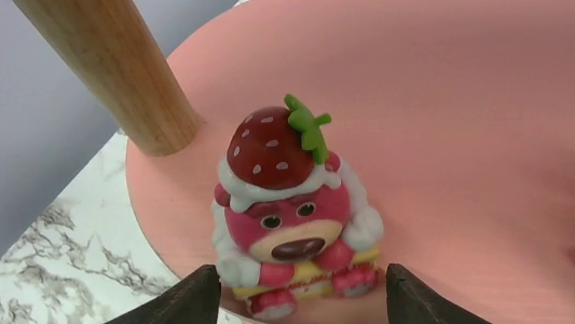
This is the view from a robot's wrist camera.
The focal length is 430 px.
Q: How far is the pale wooden post at pixel column 77, row 1 from where the fingertips are? In centimetres, please.
A: 10 centimeters
Q: How far is the toy at pixel column 298, row 231 from where the fingertips are? In centimetres, please.
A: 4 centimeters
